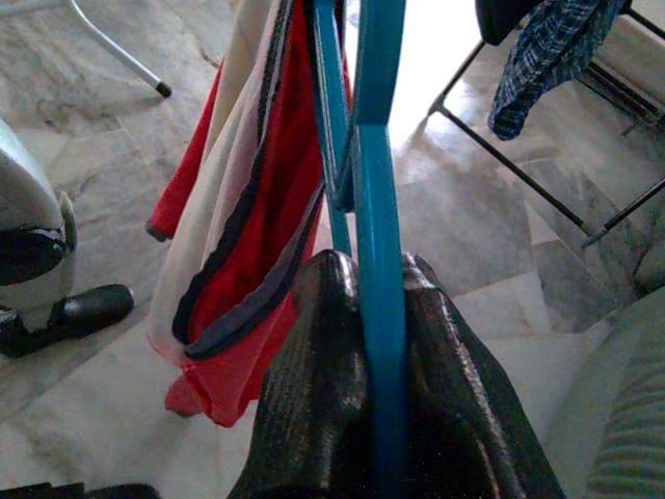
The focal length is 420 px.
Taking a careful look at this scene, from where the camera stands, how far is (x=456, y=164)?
1.03m

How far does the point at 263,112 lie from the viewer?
0.15 metres

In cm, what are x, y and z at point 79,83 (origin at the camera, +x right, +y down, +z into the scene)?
(-51.0, -33.3, 85.1)

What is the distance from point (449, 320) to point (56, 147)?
2.931 ft

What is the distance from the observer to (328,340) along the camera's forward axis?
0.06m

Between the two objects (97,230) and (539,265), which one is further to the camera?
(539,265)

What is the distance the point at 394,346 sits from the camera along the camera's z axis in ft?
0.21

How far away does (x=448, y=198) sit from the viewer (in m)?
0.97

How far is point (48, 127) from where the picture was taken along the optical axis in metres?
0.78

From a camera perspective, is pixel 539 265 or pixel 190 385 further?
pixel 539 265

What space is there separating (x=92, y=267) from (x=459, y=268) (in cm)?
68.9

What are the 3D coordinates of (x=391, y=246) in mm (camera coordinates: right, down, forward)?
(10, 0, 67)

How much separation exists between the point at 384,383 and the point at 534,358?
888 mm

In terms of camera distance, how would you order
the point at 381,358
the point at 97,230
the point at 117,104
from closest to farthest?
the point at 381,358
the point at 97,230
the point at 117,104

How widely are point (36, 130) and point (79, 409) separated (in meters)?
0.52

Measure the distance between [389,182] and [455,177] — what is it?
1.00 meters

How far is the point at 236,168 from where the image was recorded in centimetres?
16.3

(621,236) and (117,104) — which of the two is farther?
(621,236)

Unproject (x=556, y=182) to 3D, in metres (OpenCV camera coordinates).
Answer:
(0.595, -0.170, 1.097)

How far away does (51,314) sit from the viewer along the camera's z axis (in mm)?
565

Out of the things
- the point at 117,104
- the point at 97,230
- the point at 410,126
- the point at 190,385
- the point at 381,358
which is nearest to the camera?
the point at 381,358

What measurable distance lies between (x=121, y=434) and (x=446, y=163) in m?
0.86

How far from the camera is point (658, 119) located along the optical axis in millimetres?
1331
